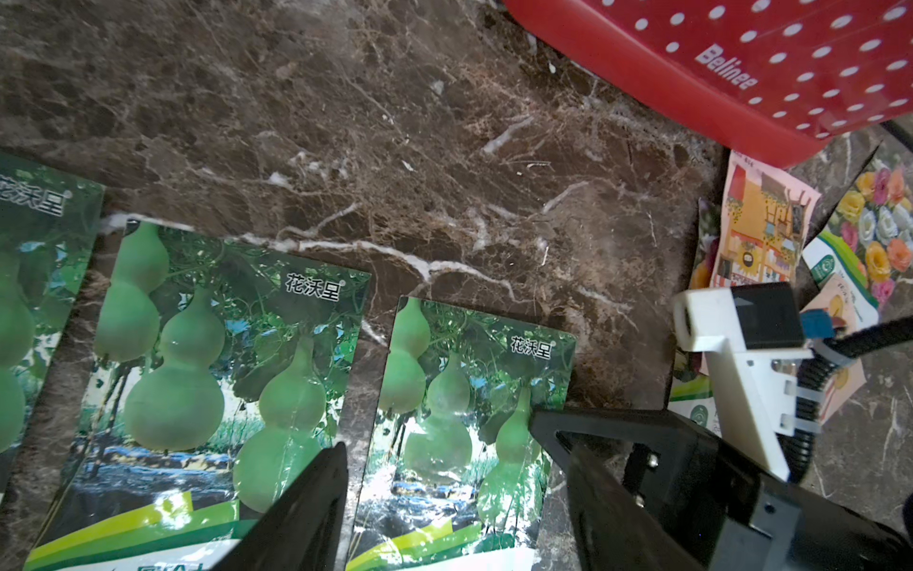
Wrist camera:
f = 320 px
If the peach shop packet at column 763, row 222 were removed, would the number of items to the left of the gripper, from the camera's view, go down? no
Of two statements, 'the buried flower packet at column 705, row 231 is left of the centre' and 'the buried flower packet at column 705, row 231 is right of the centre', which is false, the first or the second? the first
